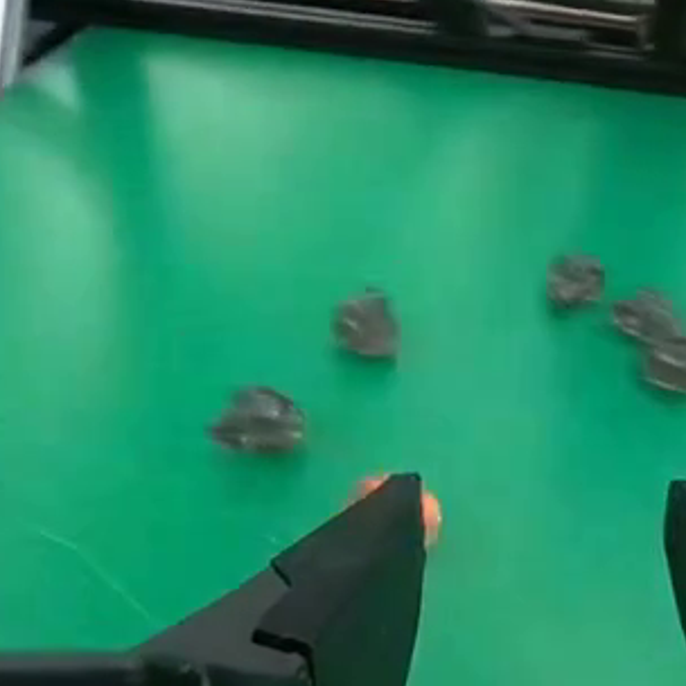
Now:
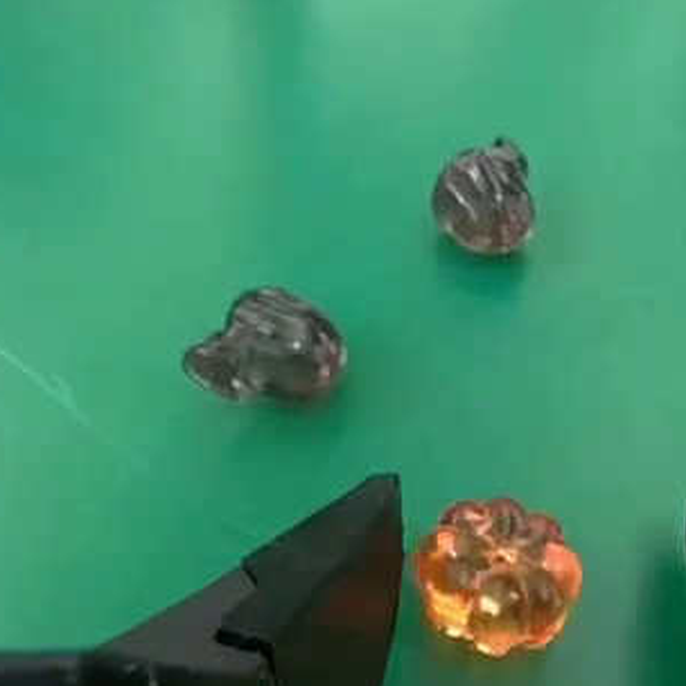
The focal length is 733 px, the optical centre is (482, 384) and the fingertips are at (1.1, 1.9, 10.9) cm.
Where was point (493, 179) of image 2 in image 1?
[371, 311]
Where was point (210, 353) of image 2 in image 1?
[223, 425]
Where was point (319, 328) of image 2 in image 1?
[289, 405]
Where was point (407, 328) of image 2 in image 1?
[331, 404]
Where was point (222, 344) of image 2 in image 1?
[231, 418]
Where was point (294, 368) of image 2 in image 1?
[277, 430]
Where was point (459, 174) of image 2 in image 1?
[349, 310]
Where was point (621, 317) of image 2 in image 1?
[459, 380]
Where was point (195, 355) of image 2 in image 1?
[212, 428]
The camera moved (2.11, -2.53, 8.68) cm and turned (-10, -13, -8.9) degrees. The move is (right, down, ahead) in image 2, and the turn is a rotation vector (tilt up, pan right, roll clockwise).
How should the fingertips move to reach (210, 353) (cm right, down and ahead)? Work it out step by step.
In image 1: (223, 425)
Lens distortion: small
With the camera's turn undone = (223, 425) rotated by (10, 13, 8.9) degrees = (404, 271)
Disparity in x = 404 - 210 = 194 px
Pixels from centre = 404 - 482 = -78 px
Depth = (focal length * move right - pixels from centre * move ahead) / disparity = (733 * 2.11 - (-78) * 8.68) / 194 = (1546.63 - (-677.04)) / 194 = 2223.67 / 194 = 11.5 cm
Right of the camera = (x - centre x) * depth / focal length = (210 - 482) * 11.5 / 733 = -4.3 cm
Down from the camera = (y - centre y) * depth / focal length = (353 - 384) * 11.5 / 733 = -0.5 cm
From the fingertips = (right, down, depth) - fingertips = (-4.3, -0.5, 11.5) - (1.1, 1.9, 10.9) = (-5.4, -2.4, 0.6) cm
Between the fingers? no
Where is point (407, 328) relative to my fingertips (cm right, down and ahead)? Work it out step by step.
In image 1: (331, 404)
Lens distortion: small
With the camera's turn undone = (331, 404) rotated by (10, 13, 8.9) degrees = (507, 265)
Disparity in x = 507 - 407 = 100 px
Pixels from centre = 507 - 482 = 25 px
Depth = (focal length * move right - pixels from centre * move ahead) / disparity = (733 * 2.11 - 25 * 8.68) / 100 = (1546.63 - 217) / 100 = 1329.63 / 100 = 13.3 cm
Right of the camera = (x - centre x) * depth / focal length = (407 - 482) * 13.3 / 733 = -1.4 cm
Down from the camera = (y - centre y) * depth / focal length = (328 - 384) * 13.3 / 733 = -1.0 cm
From the fingertips = (right, down, depth) - fingertips = (-1.4, -1.0, 13.3) - (1.1, 1.9, 10.9) = (-2.5, -2.9, 2.4) cm
Between the fingers? no
